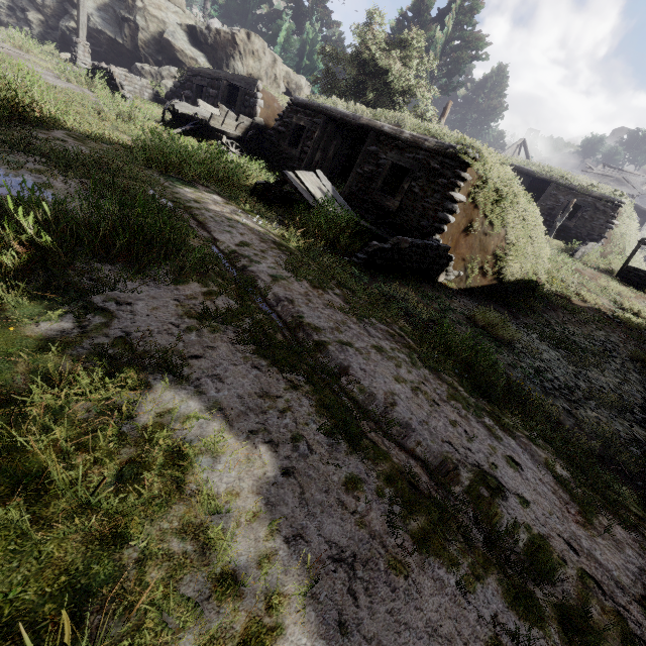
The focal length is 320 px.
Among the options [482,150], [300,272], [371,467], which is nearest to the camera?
[371,467]

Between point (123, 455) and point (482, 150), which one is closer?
point (123, 455)

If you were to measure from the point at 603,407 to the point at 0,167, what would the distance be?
9.40 meters

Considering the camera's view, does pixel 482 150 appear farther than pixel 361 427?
Yes

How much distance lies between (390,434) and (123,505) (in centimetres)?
187

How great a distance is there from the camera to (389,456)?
247 centimetres

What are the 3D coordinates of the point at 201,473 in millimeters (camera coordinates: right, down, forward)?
(-666, 826, 1768)

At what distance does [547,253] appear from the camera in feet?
41.5

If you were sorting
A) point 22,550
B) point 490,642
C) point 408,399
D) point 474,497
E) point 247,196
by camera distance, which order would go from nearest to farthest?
1. point 22,550
2. point 490,642
3. point 474,497
4. point 408,399
5. point 247,196

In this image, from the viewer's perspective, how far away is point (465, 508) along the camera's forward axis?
2.29 meters

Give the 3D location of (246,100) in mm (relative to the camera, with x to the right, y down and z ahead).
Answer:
(-3357, -9803, 14227)

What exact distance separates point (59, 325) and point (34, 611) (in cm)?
170

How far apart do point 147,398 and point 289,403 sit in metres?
0.97

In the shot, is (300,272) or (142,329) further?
(300,272)

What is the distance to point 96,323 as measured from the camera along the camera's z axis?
7.88 feet

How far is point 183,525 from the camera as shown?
1.55 meters

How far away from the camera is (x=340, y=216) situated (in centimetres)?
696

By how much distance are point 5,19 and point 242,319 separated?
101 feet

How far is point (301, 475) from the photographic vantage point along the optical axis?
78.4 inches

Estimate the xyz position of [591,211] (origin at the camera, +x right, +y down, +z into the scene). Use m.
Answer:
(14.35, -5.95, 17.23)

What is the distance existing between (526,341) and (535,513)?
540 centimetres

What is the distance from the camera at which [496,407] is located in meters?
3.75

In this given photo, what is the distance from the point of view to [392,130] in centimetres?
933
